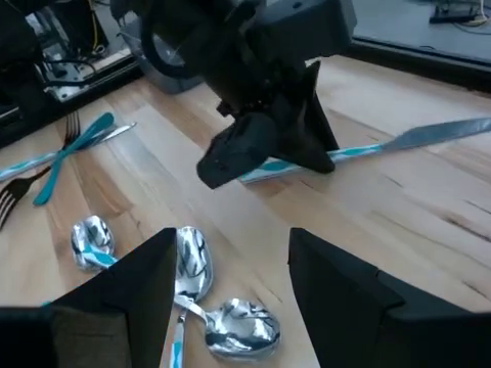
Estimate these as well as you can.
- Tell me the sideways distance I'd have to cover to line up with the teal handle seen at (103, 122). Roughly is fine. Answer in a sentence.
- The side-to-side move that centers the gripper on the teal handle seen at (103, 122) is 15 cm to the left.
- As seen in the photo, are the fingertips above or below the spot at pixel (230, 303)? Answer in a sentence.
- The fingertips appear above the spot at pixel (230, 303) in the photo.
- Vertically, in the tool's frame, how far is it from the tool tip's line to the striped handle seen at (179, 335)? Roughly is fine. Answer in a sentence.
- In the gripper frame, the vertical correction needed to align with the striped handle seen at (179, 335) is 11 cm down.
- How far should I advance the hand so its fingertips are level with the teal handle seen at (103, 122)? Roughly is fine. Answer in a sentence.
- The teal handle seen at (103, 122) lies ahead of the gripper tips, along the gripper axis, by 35 cm.
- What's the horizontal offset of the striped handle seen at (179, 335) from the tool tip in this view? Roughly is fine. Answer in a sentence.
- Relative to the jaws, the side-to-side position of the striped handle seen at (179, 335) is 3 cm to the left.
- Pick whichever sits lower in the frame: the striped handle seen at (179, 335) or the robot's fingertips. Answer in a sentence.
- The striped handle seen at (179, 335) is lower in the frame.
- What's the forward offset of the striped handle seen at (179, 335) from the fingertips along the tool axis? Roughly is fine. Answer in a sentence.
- The remaining forward travel before the fingers are even with the striped handle seen at (179, 335) is 7 cm.
